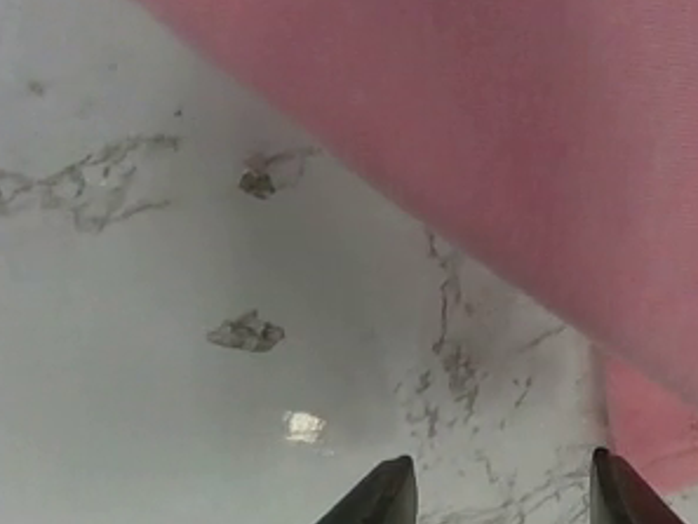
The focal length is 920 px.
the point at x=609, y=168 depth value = 13.6 centimetres
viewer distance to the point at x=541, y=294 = 14.5 centimetres
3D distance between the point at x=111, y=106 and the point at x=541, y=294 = 6.8 centimetres
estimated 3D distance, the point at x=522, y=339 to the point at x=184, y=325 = 5.4 centimetres
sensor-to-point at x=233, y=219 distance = 13.9 centimetres
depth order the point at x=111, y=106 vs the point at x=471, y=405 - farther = the point at x=471, y=405
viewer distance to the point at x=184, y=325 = 14.5 centimetres
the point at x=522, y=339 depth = 15.3 centimetres
